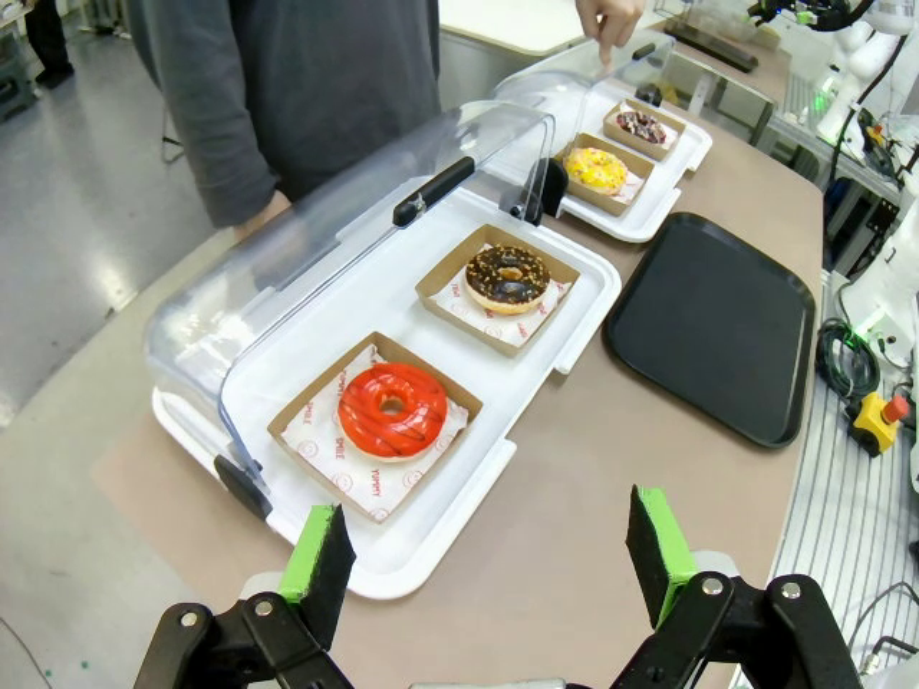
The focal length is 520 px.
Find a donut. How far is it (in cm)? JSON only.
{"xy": [394, 402], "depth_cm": 45.1}
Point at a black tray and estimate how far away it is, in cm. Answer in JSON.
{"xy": [710, 319], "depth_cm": 60.7}
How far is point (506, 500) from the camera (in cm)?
44.1
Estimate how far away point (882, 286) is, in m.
0.745
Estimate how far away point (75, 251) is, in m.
1.728
